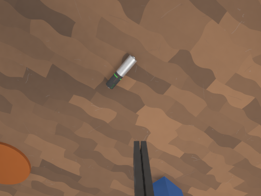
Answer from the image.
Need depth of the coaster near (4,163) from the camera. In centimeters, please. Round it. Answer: 24
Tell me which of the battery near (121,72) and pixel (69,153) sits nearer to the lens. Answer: battery near (121,72)
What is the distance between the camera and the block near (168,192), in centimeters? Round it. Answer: 24
